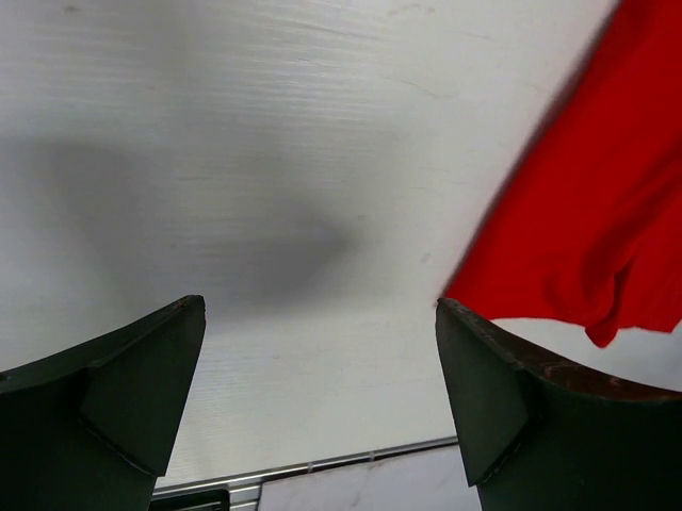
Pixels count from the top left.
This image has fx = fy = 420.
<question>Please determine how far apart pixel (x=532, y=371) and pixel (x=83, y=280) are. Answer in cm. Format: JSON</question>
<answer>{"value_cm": 16.9}</answer>
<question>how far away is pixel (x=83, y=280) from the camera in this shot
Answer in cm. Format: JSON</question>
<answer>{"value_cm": 17.2}</answer>
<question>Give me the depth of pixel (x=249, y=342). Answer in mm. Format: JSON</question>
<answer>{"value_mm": 222}</answer>
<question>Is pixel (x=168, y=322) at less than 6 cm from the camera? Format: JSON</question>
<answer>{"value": false}</answer>
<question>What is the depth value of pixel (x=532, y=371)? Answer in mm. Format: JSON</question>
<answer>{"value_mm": 81}</answer>
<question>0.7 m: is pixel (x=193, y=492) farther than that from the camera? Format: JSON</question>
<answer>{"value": false}</answer>
